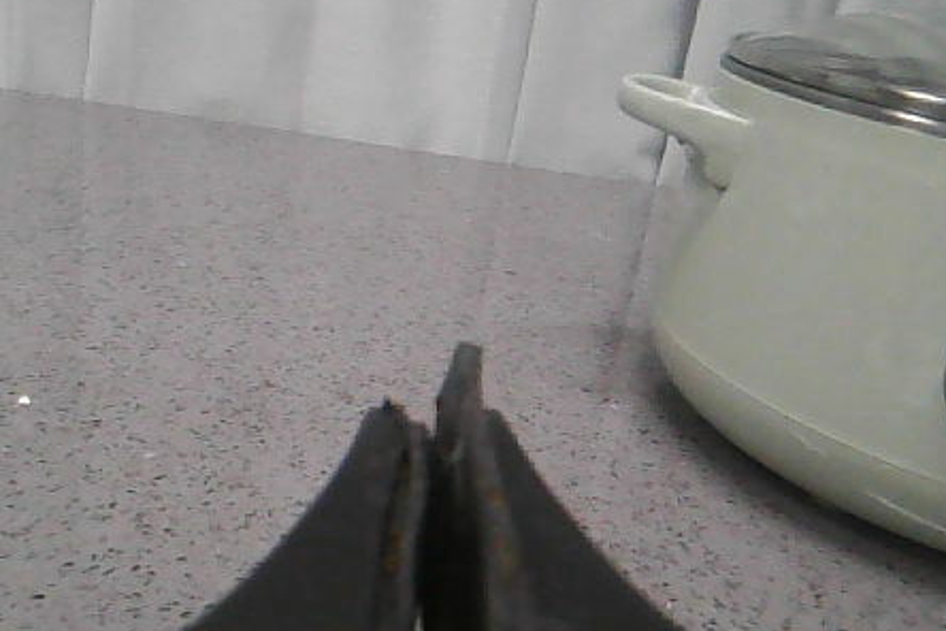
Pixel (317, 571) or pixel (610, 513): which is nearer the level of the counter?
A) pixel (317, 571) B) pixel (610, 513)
B) pixel (610, 513)
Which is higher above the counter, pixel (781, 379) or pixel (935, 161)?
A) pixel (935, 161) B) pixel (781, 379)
A) pixel (935, 161)
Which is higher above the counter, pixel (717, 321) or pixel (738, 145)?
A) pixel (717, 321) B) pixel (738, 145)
B) pixel (738, 145)
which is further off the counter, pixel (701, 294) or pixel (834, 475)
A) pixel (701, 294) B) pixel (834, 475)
A) pixel (701, 294)
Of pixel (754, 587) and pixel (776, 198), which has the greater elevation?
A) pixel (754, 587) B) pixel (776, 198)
B) pixel (776, 198)
